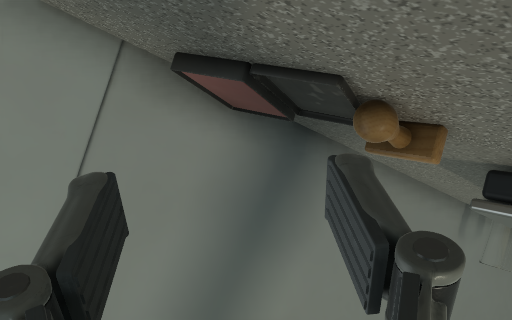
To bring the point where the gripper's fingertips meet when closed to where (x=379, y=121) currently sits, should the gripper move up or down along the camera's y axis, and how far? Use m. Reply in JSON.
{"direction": "up", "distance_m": 0.043}

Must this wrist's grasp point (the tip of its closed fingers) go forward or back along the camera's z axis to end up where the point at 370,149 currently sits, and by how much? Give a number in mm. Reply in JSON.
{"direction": "forward", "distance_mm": 233}

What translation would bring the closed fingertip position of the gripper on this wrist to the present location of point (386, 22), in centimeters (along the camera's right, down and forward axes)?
(6.9, -8.0, 6.6)

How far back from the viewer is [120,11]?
29.8cm

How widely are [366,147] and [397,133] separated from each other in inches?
1.78

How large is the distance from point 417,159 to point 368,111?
0.066m

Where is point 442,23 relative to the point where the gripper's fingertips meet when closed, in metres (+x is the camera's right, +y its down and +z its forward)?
(0.089, -0.075, 0.052)

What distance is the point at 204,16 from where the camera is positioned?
261 mm

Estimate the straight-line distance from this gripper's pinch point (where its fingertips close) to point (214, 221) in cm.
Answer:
32.3

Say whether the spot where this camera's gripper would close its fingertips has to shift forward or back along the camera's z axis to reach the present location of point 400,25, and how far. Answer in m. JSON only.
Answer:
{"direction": "forward", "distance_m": 0.065}

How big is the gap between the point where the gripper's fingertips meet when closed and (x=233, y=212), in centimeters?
33.4

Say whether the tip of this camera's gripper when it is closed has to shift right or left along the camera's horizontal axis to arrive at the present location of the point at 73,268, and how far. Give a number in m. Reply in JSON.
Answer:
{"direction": "left", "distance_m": 0.032}

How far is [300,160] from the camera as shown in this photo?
20.35 inches

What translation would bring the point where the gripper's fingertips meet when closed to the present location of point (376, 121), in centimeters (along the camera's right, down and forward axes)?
(9.4, -4.3, 17.1)

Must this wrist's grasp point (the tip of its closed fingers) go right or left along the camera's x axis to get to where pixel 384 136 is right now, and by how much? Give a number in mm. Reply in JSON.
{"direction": "right", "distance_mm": 101}

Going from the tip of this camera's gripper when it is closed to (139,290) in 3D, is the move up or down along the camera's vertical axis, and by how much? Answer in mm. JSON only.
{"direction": "down", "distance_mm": 107}

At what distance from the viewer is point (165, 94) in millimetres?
403

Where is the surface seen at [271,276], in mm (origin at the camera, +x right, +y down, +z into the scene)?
(18, 136, 511)

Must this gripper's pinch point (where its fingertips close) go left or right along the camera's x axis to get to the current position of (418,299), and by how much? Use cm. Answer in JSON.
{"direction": "right", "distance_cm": 4.2}
